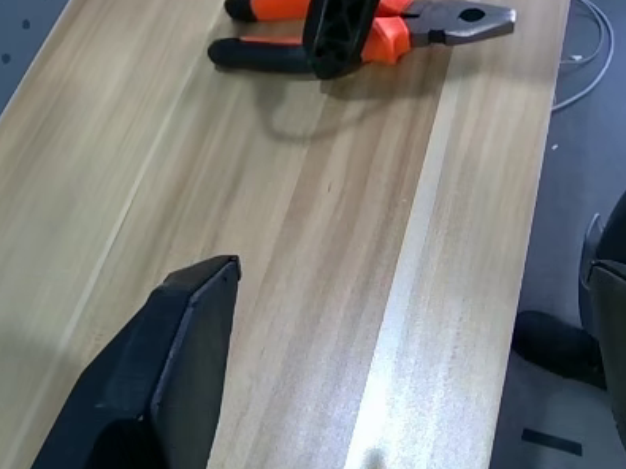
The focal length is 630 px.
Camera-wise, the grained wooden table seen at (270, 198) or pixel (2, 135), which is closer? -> grained wooden table seen at (270, 198)
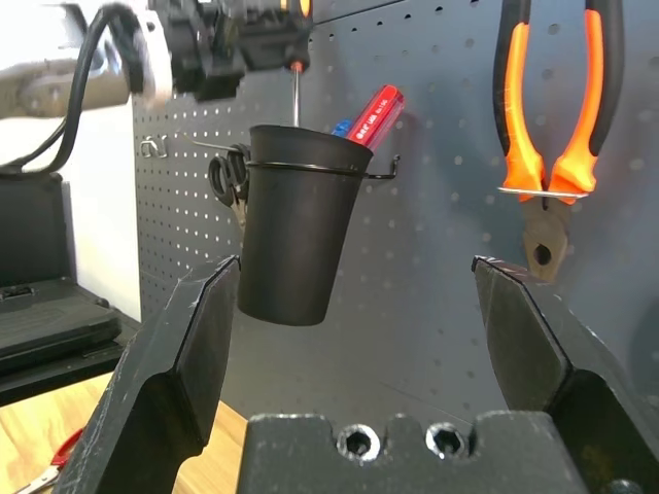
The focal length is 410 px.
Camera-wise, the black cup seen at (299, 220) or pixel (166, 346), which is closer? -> pixel (166, 346)
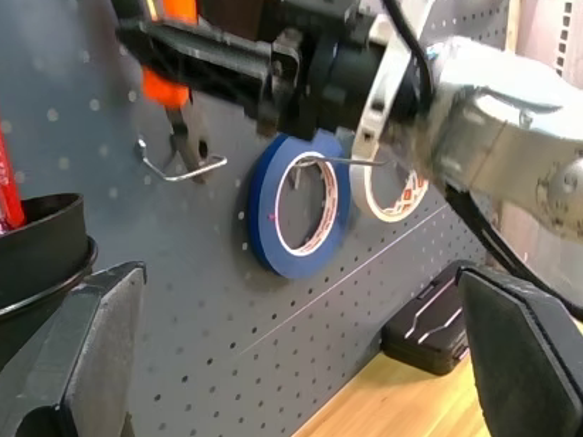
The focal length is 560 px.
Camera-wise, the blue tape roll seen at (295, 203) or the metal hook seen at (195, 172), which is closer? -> metal hook
